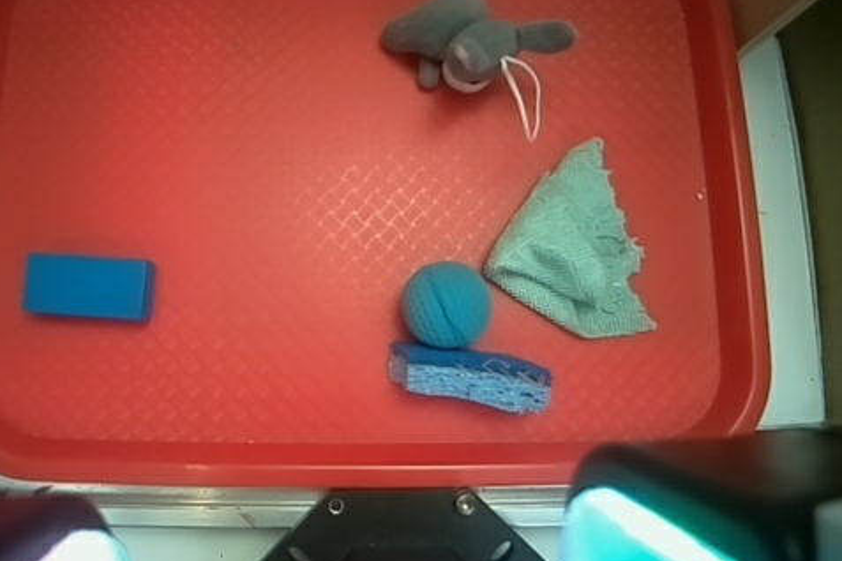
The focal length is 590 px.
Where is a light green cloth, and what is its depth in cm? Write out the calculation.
Location: (563, 258)
Edges: (535, 186), (592, 337)
Size in the image = sqrt((592 - 535)**2 + (337 - 186)**2) = 161 px
Actual size ~ 7.9 cm
Depth = focal length * actual size / size in the image = 590 * 7.9 / 161 = 29.0 cm
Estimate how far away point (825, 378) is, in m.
0.29
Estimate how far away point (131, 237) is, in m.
0.29
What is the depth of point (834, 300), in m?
0.28
